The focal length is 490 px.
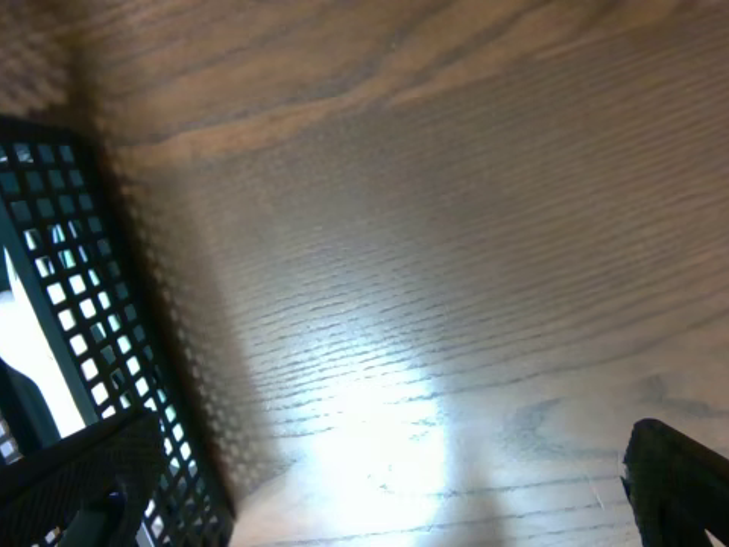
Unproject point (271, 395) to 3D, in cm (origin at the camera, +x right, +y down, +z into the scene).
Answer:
(-5.5, 7.3, 29.8)

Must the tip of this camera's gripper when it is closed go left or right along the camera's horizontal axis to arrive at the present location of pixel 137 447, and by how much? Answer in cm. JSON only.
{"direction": "left", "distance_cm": 4.6}

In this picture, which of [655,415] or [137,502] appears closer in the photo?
[137,502]

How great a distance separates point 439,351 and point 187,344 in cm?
14.8

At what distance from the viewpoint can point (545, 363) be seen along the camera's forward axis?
0.27 meters

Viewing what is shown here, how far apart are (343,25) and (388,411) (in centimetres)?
21.1

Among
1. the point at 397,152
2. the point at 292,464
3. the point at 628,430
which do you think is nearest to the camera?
the point at 397,152

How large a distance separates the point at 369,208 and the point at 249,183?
0.216 ft

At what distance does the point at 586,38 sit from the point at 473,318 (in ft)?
0.49

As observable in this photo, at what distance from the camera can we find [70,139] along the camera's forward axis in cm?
25.7

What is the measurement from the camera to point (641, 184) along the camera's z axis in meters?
0.24

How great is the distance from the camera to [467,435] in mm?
289

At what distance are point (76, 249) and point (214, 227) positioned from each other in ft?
0.22

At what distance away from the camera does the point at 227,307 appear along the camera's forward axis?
287 millimetres

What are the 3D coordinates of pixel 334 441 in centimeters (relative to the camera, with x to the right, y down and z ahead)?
(-1.8, 10.2, 30.1)

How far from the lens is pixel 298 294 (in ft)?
0.92

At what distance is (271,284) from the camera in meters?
0.28

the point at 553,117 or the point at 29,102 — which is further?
the point at 29,102

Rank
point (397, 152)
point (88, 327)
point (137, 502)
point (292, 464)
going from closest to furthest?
point (137, 502) → point (88, 327) → point (397, 152) → point (292, 464)

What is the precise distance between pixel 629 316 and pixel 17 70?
0.35 meters

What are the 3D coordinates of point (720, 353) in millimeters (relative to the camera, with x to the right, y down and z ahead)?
(195, 44, 258)

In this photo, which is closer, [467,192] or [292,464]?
[467,192]

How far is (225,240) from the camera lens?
277 mm

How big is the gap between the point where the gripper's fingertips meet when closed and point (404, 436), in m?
0.21

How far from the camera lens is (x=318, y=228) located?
269 millimetres

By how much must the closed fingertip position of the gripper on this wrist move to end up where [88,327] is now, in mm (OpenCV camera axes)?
(-128, -10, 132)

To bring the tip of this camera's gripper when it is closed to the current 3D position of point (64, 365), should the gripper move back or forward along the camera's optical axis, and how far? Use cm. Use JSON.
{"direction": "forward", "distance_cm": 11.2}
